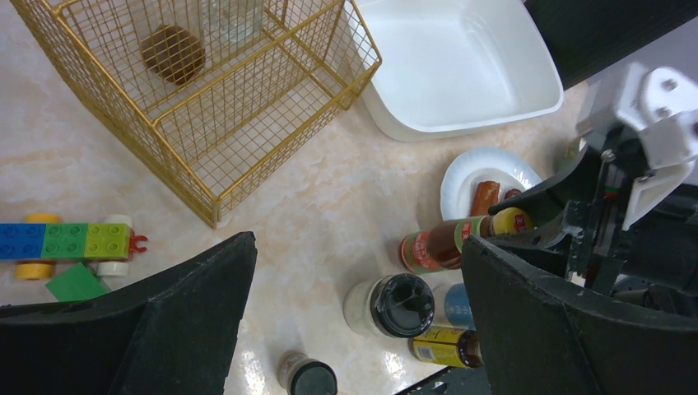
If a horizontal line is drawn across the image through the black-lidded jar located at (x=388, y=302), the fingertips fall above it.
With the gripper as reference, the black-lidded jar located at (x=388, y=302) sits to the right.
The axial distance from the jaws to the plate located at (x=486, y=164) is 30.9 cm.
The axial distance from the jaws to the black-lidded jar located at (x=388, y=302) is 6.2 cm.
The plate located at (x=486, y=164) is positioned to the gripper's right.
